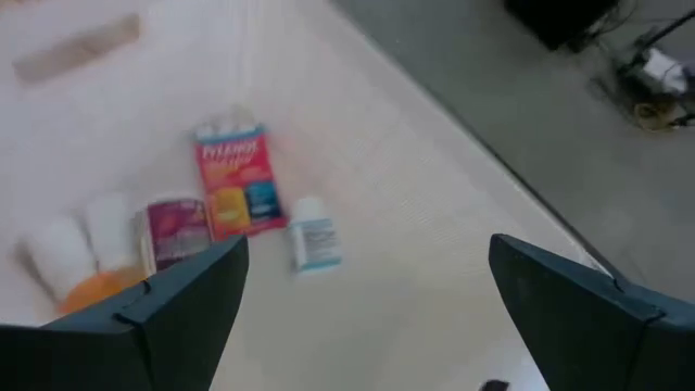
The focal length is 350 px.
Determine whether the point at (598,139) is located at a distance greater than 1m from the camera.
Yes.

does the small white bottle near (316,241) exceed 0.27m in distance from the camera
Yes.

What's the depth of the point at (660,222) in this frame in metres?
That's 2.18m.

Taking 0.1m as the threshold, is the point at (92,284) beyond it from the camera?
Yes.

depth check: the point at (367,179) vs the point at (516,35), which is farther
The more distant is the point at (516,35).

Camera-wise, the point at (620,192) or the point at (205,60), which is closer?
The point at (205,60) is the nearer one.

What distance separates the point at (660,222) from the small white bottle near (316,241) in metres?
That's roughly 2.67m.

